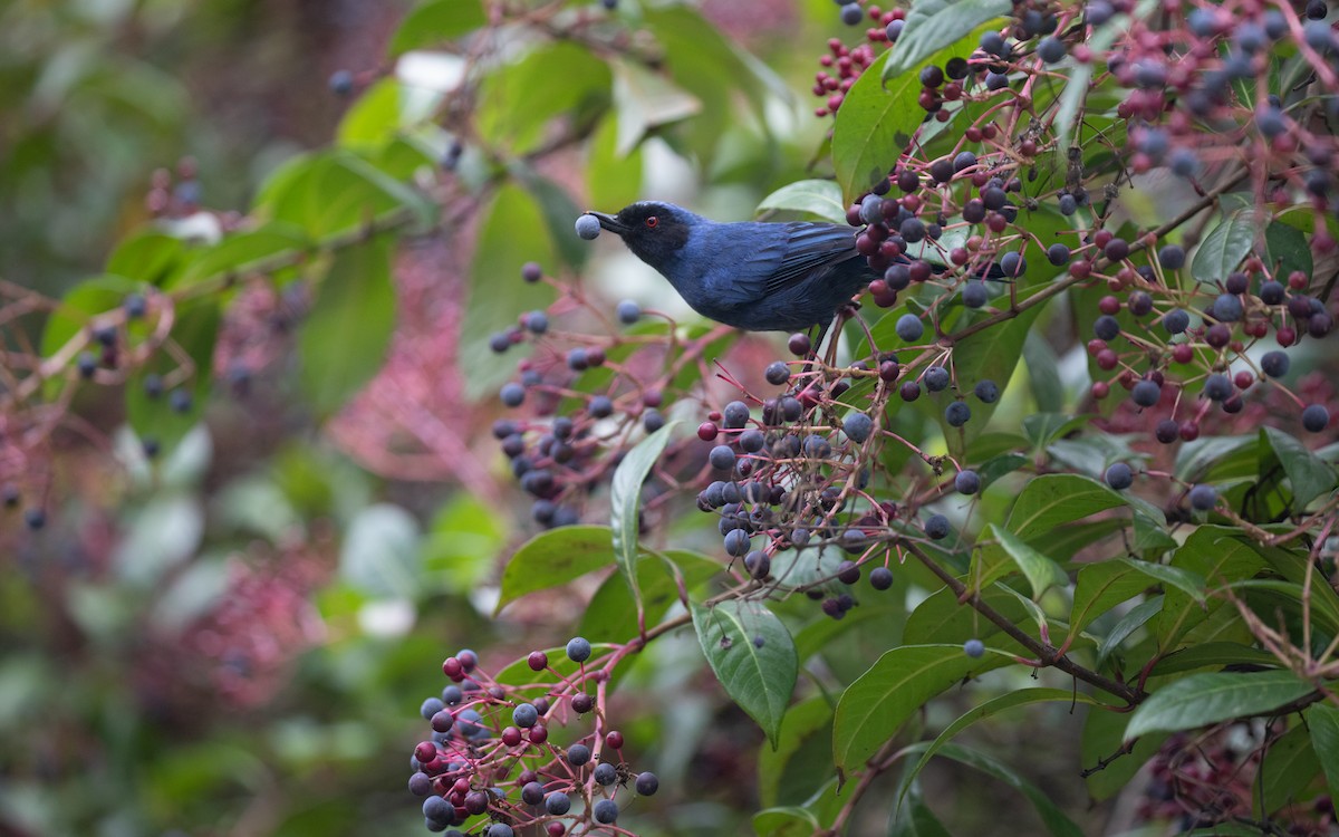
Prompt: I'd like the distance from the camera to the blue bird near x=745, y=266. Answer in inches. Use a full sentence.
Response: The distance between the lens and the blue bird near x=745, y=266 is 24.5 in.

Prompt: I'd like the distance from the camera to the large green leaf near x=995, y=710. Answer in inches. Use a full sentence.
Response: The distance between the lens and the large green leaf near x=995, y=710 is 21.7 in.

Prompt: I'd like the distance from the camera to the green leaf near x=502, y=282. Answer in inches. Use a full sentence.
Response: The distance between the lens and the green leaf near x=502, y=282 is 33.2 in.

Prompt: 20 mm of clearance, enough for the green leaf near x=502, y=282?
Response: No.

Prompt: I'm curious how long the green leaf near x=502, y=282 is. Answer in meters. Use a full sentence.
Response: The real-world length of the green leaf near x=502, y=282 comes to approximately 0.106 m.

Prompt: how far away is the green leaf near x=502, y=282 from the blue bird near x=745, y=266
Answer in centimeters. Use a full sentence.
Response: The vector from the blue bird near x=745, y=266 to the green leaf near x=502, y=282 has a length of 24.8 cm.

